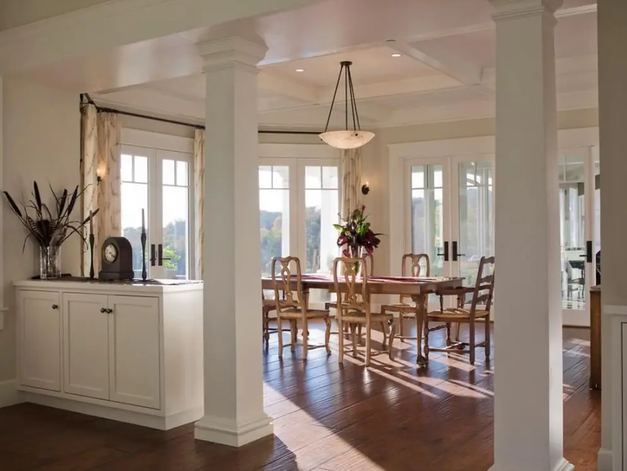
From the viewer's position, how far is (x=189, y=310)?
4.69m

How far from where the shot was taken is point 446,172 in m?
9.63

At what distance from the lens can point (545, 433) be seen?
3.20 meters

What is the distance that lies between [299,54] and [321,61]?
3.04m

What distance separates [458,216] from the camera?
954cm

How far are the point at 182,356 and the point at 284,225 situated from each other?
544 centimetres

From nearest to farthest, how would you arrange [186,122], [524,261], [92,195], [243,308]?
[524,261] → [243,308] → [92,195] → [186,122]

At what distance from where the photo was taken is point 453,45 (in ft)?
23.2

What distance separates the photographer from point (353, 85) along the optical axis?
8.73 m

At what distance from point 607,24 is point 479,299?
349 cm

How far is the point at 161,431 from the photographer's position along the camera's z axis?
177 inches

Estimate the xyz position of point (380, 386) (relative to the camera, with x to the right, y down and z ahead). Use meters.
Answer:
(0.54, 1.21, 5.69)

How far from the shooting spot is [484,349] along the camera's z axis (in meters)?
7.18

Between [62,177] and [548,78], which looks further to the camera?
[62,177]

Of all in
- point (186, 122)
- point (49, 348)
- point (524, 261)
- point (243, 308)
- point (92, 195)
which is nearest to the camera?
point (524, 261)

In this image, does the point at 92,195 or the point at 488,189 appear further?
the point at 488,189

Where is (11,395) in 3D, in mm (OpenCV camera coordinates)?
(-2278, 1202, 5348)

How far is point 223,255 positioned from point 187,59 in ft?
4.62

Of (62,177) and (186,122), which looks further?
(186,122)

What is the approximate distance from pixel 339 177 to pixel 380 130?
89 centimetres

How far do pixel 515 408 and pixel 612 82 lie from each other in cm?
165

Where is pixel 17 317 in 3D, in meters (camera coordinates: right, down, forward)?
(-2.25, 0.62, 5.39)

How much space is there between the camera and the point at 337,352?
7.31 metres
